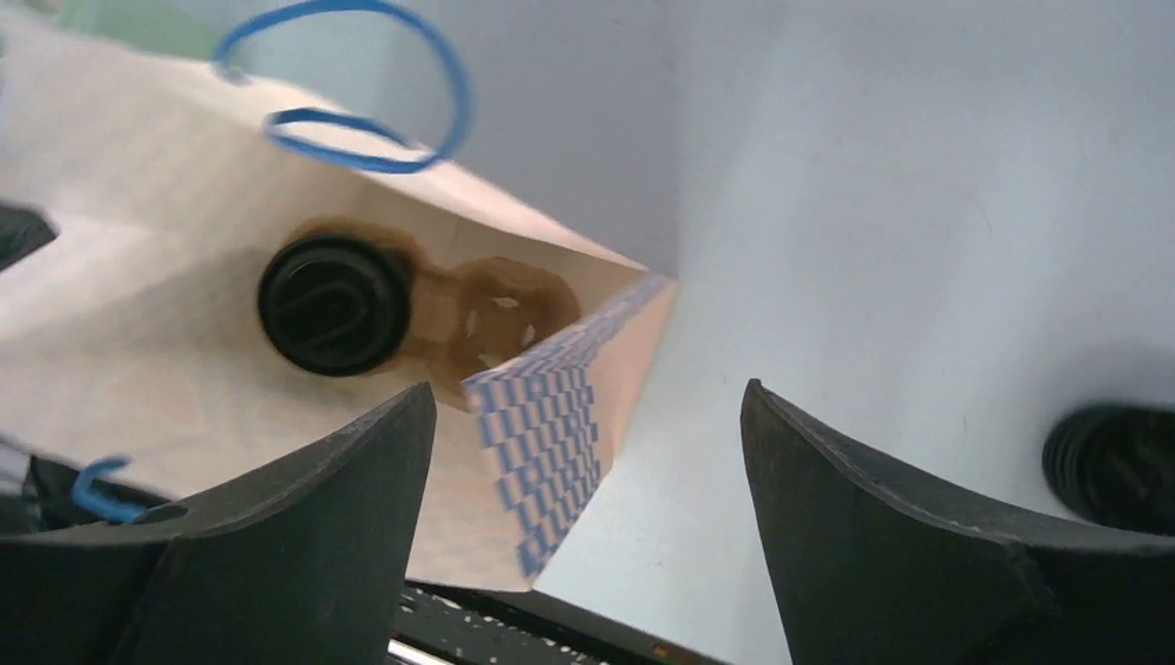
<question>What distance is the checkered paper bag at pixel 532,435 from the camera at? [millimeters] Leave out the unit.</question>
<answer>224</answer>
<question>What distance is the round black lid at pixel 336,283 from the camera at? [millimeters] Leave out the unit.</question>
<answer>351</answer>
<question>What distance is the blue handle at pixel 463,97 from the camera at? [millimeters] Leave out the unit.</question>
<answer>499</answer>
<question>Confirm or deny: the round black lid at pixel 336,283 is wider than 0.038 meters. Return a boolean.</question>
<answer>True</answer>
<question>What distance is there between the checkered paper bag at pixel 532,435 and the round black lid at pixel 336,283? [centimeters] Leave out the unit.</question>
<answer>19.3</answer>
